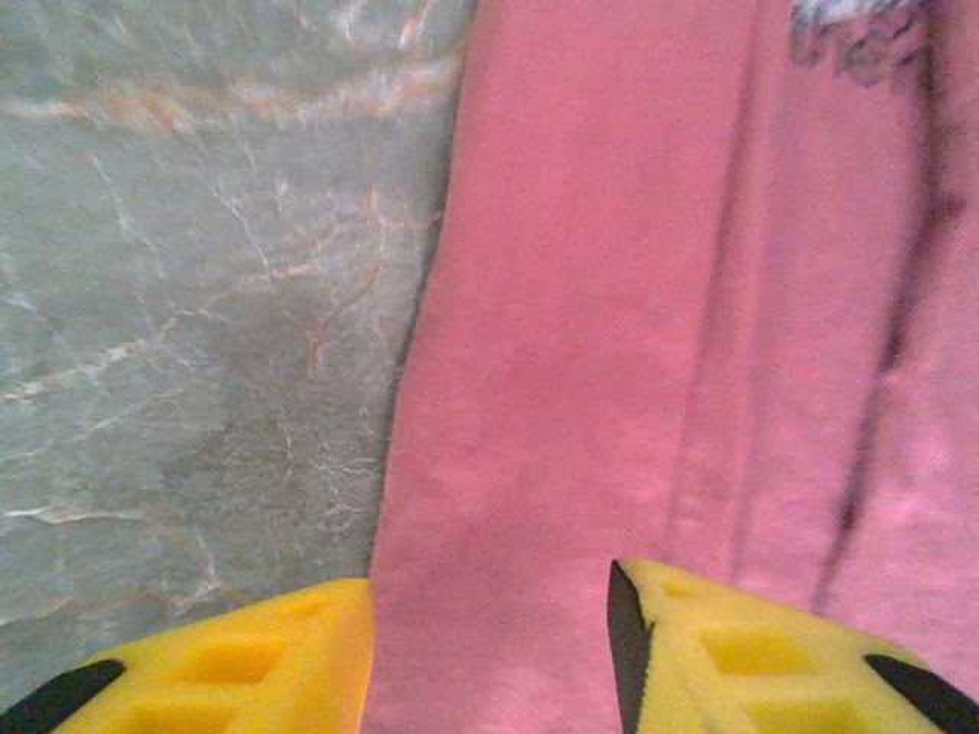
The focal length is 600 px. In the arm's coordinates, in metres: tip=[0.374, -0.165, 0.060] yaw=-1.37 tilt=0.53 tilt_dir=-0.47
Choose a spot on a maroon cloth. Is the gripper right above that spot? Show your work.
Maroon cloth: pixel (689, 205)
Spot straight below the gripper: (418, 508)
Gap right in the image ≈ 0.075 m
Gap up in the image ≈ 0.074 m
Image right, in the arm's axes = (cos(yaw), sin(yaw)) = (cos(-1.37), sin(-1.37)) = (0.199, -0.980)
Image up, in the arm's axes = (-sin(yaw), cos(yaw)) = (0.980, 0.199)
Move = gap right × image right + gap up × image up = 0.075 × (0.199, -0.980) + 0.074 × (0.980, 0.199) = (0.087, -0.059) m
Goal = tip + move = (0.374, -0.165) + (0.087, -0.059) = (0.461, -0.224) m
Distance to move = √(0.087² + (-0.059)²) = 0.105 m
Lined up (within 0.02 m)? 0.105 ≥ 0.02, so no
